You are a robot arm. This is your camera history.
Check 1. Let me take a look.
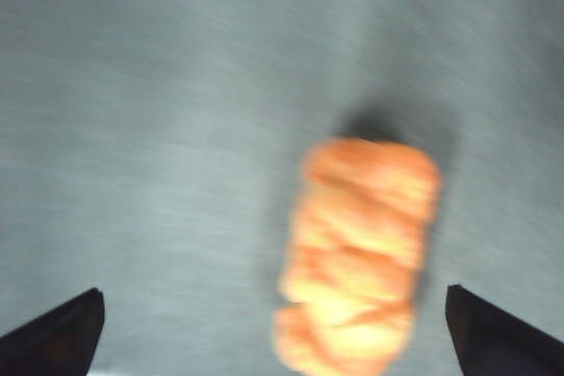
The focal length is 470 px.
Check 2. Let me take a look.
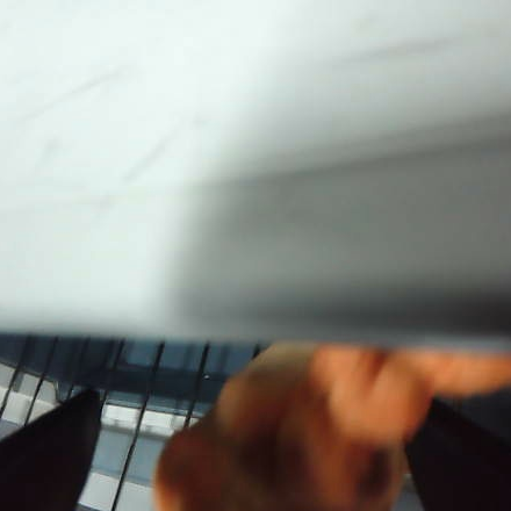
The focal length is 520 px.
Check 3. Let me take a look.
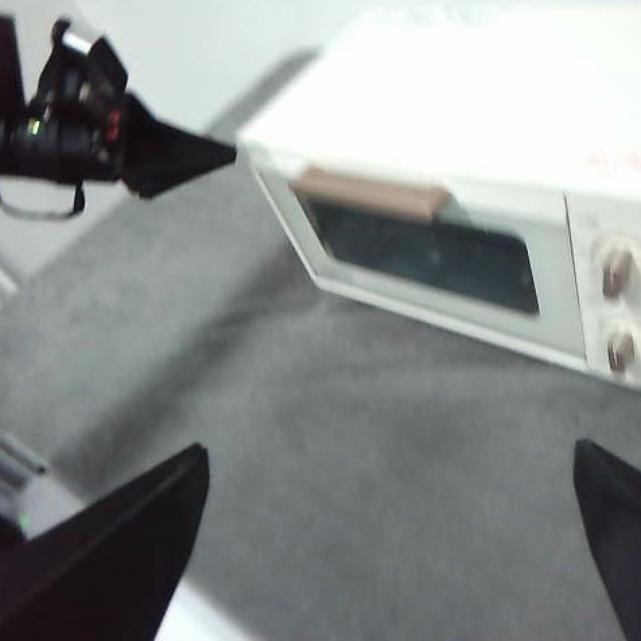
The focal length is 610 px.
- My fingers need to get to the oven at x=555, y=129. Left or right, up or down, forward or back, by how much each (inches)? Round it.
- 4 in to the right; 2 in up; 12 in forward
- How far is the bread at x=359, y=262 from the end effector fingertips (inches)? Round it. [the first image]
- 3 in
